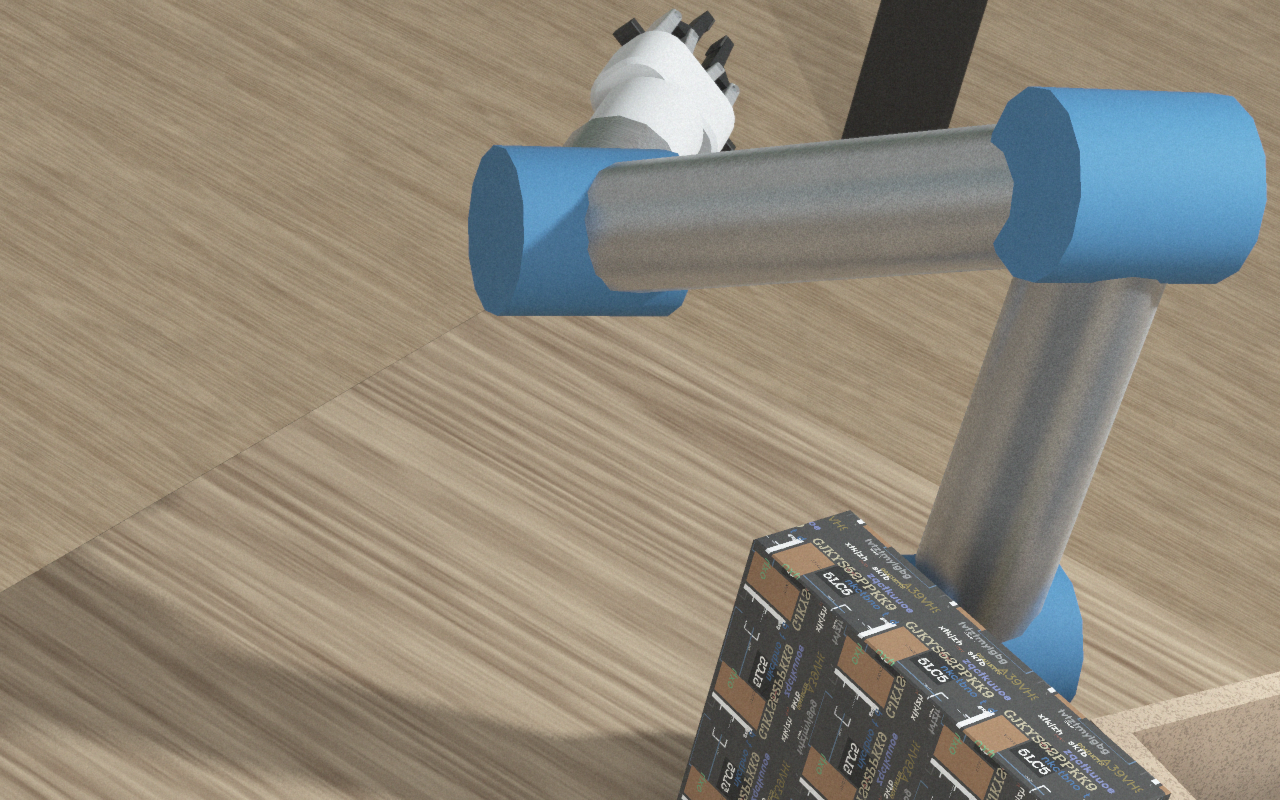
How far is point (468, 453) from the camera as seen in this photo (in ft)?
5.723

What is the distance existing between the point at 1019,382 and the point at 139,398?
207.7cm

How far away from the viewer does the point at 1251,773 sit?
57.24 inches

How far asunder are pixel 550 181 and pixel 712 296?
7.469 ft

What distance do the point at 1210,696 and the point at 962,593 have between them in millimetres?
131

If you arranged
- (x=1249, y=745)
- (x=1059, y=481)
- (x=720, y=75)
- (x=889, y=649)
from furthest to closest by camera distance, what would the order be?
(x=720, y=75), (x=1249, y=745), (x=1059, y=481), (x=889, y=649)

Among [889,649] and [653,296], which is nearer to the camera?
[889,649]

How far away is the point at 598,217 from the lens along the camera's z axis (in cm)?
143.9

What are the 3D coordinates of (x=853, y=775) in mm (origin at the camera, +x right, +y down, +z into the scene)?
(86, 152, 1210)

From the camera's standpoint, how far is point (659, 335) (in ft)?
6.225

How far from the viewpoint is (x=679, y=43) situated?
5.286 feet

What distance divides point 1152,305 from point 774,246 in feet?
0.590

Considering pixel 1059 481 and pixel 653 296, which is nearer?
pixel 1059 481

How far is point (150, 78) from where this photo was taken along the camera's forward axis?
386.7 centimetres

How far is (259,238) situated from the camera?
3601mm

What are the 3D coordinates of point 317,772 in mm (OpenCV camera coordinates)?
(-160, 185, 1488)

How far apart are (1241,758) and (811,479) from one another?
42.3 centimetres

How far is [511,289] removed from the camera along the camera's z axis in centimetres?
145.0

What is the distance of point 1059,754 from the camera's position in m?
1.153

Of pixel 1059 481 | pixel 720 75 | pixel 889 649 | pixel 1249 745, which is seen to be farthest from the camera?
pixel 720 75

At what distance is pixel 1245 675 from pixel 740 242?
51.0 cm

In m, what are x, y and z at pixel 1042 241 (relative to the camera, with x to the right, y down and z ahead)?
(0.171, -0.067, 1.271)

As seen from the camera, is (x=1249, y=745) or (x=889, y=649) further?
(x=1249, y=745)
